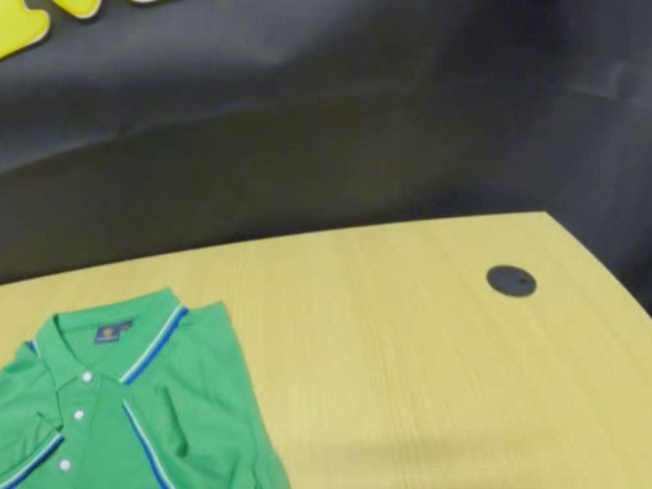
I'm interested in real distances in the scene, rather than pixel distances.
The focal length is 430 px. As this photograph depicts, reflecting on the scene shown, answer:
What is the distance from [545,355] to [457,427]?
0.378 feet

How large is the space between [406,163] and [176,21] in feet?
1.01

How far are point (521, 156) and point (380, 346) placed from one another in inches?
13.70

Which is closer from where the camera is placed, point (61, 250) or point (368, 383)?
point (368, 383)

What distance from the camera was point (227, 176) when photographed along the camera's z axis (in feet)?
1.50

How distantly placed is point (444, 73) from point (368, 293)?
291 mm

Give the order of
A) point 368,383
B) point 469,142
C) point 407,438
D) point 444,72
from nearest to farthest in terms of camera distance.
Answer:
point 407,438
point 368,383
point 444,72
point 469,142

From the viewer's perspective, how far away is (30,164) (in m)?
0.40

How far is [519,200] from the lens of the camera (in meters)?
0.53

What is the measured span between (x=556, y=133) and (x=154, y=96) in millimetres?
480

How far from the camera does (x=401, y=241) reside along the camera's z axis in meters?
0.48

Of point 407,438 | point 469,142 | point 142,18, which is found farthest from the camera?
point 469,142

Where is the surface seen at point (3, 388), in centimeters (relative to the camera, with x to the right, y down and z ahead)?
(-30.1, 14.2, 28.4)

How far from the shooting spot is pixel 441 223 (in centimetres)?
51.4

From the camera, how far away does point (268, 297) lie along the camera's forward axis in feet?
1.32

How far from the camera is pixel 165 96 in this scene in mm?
392

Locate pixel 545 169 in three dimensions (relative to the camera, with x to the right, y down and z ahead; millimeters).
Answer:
(298, -127, 501)

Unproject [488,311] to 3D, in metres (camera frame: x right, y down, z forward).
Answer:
(0.153, 0.062, 0.364)

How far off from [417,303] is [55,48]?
483 millimetres

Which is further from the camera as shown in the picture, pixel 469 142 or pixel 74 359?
pixel 469 142

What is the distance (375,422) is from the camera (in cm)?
26.5

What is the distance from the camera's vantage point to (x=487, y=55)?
413 mm

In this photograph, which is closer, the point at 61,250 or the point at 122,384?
the point at 122,384
